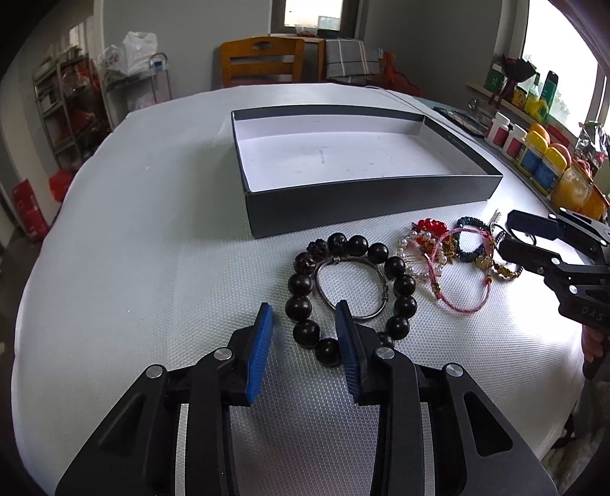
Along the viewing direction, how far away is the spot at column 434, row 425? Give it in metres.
0.052 m
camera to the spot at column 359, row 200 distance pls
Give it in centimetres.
16.4 cm
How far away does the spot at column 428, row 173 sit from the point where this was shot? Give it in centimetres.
24.4 cm
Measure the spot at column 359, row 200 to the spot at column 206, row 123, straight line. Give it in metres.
0.293 m
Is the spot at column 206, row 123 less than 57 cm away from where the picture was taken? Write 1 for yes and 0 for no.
1
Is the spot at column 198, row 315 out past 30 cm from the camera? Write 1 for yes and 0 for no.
0
